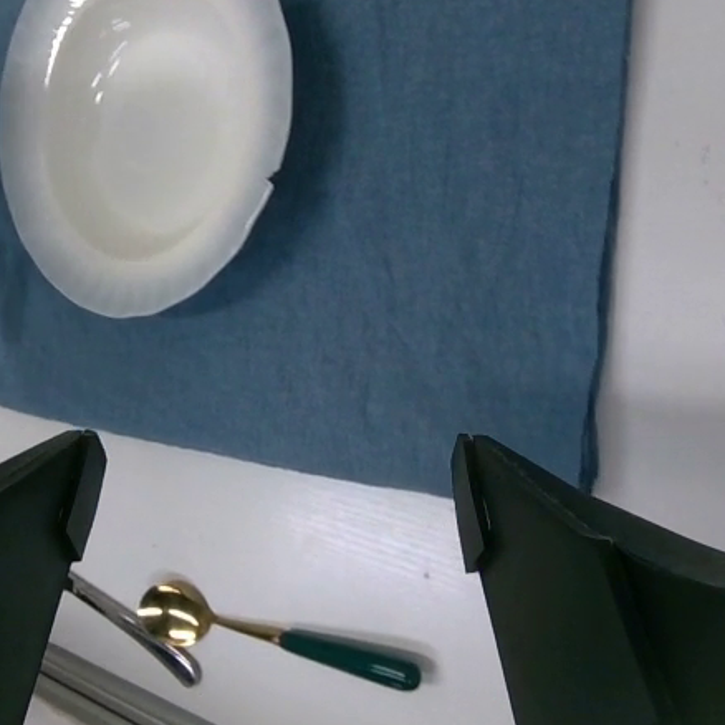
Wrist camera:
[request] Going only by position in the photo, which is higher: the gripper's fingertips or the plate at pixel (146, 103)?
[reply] The plate at pixel (146, 103)
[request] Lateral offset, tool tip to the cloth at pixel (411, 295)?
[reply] Right 5.7 centimeters
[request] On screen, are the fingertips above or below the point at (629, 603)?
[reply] Above
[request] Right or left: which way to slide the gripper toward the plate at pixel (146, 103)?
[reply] Left
